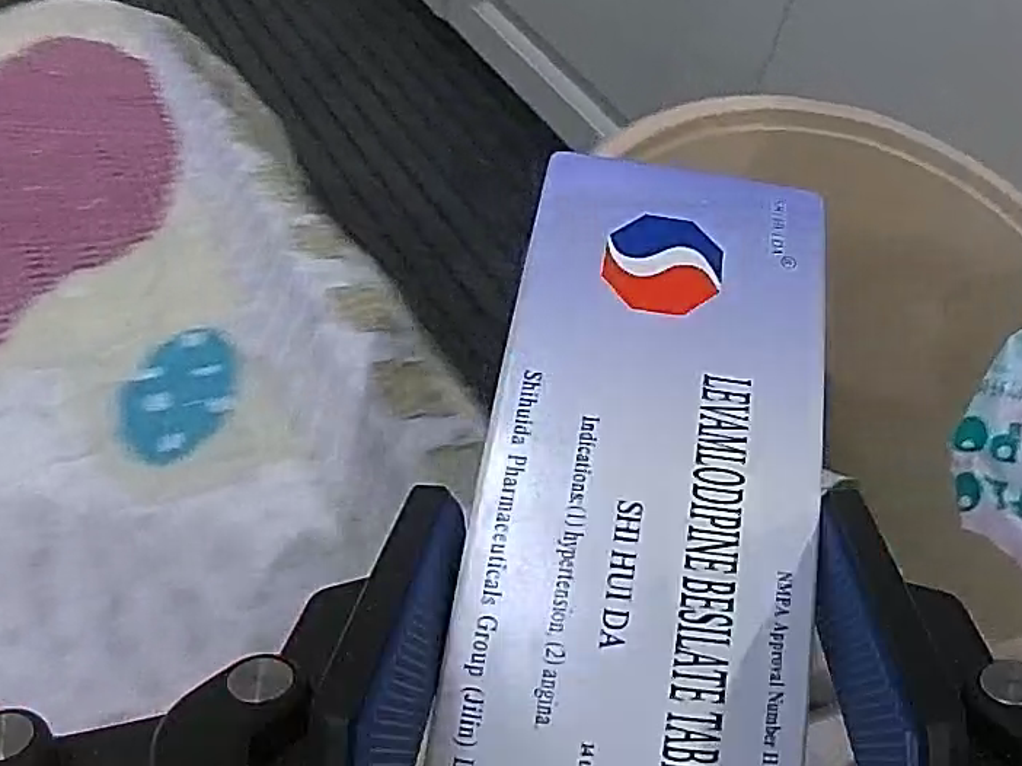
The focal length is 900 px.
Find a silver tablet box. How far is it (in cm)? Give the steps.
Position in the image: (648, 514)
Edge pixels: (463, 567), (813, 617)
Size in pixels = √((813 − 463)² + (617 − 567)²) = 354 px
Physical size ≈ 4.5 cm
Depth = focal length × physical size / size in pixels = 900 × 4.5 / 354 = 11.4 cm
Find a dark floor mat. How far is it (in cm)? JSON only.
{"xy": [386, 77], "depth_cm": 100.6}
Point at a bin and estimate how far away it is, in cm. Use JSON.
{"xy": [931, 156], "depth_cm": 41.0}
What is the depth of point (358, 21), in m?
1.062
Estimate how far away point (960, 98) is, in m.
0.536
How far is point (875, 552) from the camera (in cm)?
10.3
